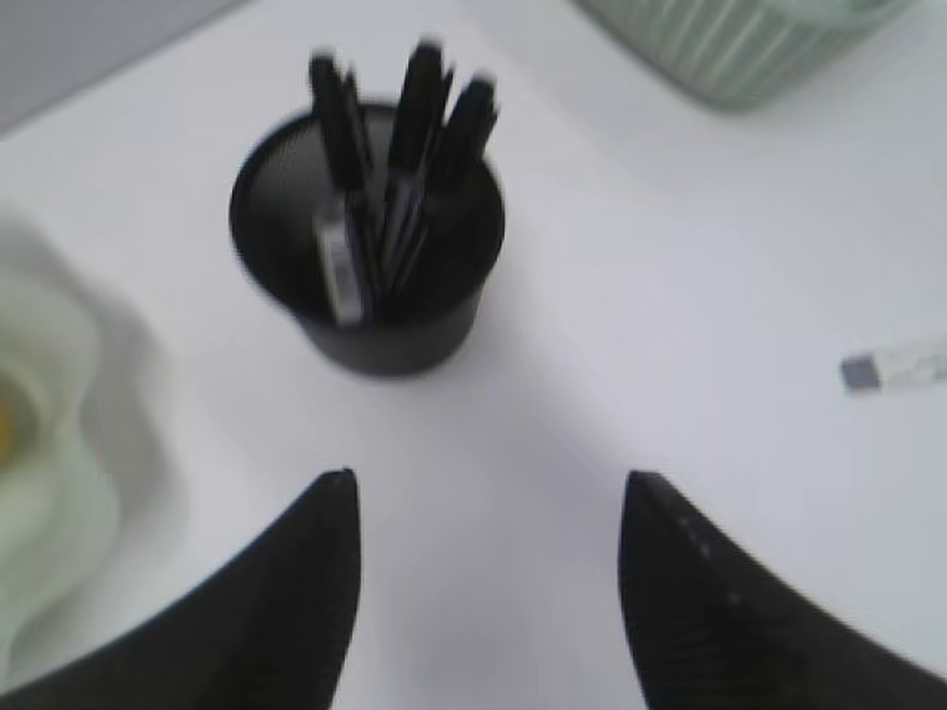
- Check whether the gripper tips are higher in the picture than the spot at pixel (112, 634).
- Yes.
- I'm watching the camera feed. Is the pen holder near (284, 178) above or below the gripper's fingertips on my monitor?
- In the image, the pen holder near (284, 178) is above the gripper's fingertips.
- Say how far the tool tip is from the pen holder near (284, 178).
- It's 6 inches.
